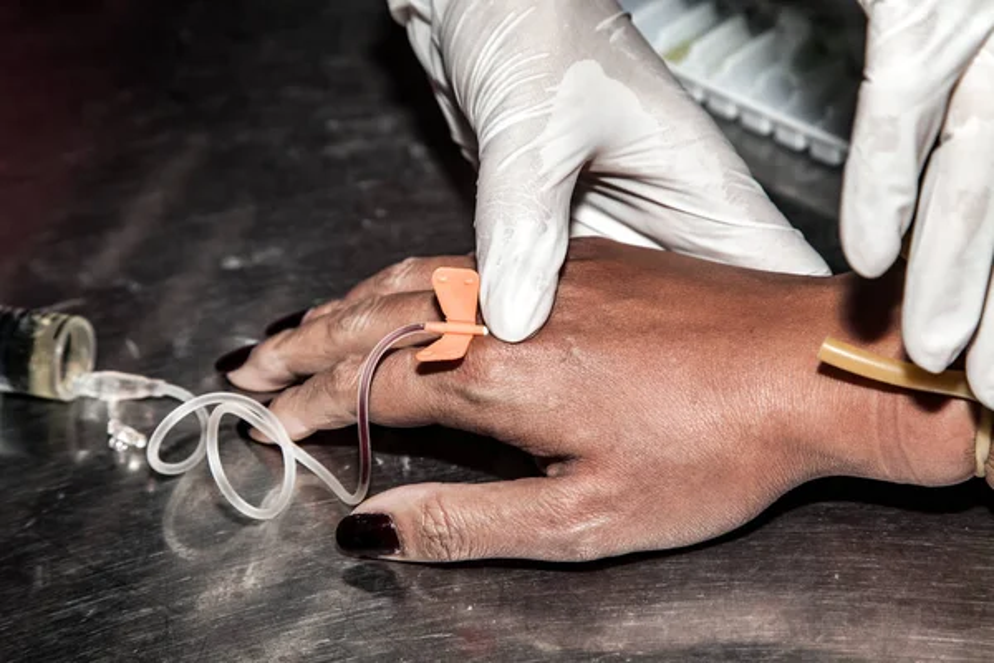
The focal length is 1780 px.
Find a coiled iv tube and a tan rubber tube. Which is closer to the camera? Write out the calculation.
Coiled iv tube: at (247, 413), depth ≈ 53.4 cm
Tan rubber tube: at (910, 382), depth ≈ 46.8 cm
Comparison: 46.8 < 53.4
Answer: tan rubber tube
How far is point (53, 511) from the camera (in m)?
0.525
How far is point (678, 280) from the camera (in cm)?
51.2
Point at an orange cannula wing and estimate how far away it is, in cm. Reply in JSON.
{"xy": [456, 314], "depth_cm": 50.2}
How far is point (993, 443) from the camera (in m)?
0.473
